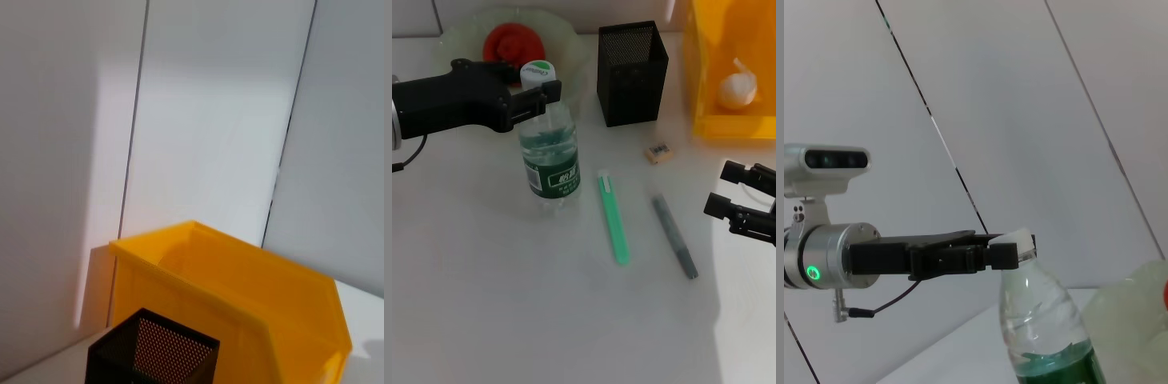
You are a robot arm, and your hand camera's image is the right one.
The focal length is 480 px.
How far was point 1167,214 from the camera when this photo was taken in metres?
0.622

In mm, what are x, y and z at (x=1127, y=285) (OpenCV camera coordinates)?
(182, 113, 583)

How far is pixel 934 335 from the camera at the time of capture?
0.931 meters

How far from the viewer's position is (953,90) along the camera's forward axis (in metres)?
0.922

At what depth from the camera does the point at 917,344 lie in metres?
0.915

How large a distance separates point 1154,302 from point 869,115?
2.098 ft

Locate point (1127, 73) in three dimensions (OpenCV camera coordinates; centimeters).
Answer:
(18.7, -14.6, 59.9)

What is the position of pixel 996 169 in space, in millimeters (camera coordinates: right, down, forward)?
(38, -43, 899)

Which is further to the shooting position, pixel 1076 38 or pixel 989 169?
pixel 989 169

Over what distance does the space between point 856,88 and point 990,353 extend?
56.1 cm

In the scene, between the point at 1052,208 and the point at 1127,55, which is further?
the point at 1052,208

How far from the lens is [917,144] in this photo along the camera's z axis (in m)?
0.985

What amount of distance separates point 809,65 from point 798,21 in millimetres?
84

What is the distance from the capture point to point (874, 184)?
0.938 metres

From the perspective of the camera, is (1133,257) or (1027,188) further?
(1027,188)

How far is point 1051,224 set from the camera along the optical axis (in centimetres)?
82.3

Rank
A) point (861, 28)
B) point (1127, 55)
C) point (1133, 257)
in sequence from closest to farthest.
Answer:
point (1127, 55)
point (1133, 257)
point (861, 28)

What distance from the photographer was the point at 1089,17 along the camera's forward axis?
2.027 feet

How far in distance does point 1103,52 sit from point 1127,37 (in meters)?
0.042

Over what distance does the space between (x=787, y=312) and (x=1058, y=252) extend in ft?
1.564

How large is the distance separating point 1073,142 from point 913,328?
46.9 centimetres

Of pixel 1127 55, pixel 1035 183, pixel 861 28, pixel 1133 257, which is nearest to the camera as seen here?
pixel 1127 55

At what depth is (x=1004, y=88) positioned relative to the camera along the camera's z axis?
0.804m
